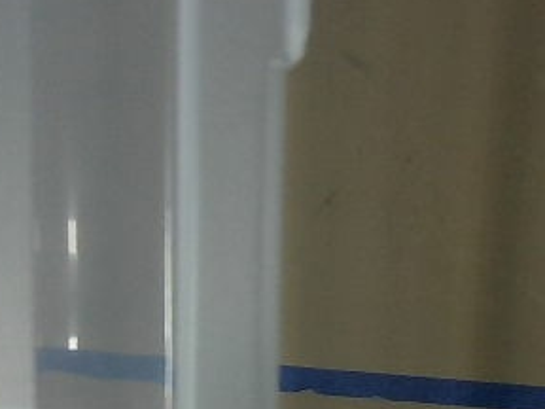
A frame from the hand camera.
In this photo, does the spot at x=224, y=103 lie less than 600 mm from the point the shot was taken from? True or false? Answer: True
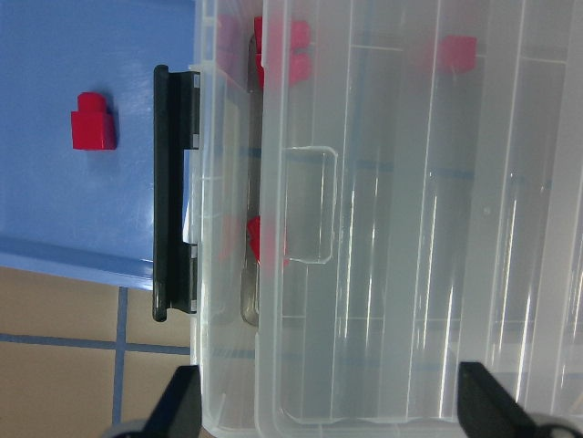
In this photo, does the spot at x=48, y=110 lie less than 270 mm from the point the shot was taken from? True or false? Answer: False
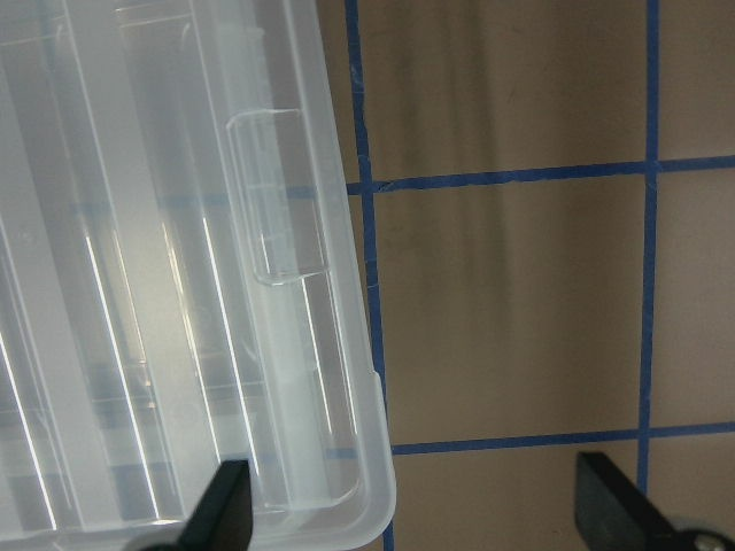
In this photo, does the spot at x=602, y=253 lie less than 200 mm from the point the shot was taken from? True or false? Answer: False
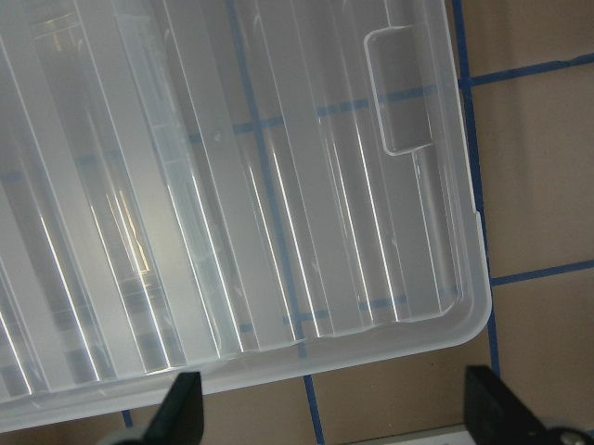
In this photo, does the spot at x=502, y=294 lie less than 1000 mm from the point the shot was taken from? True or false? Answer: True
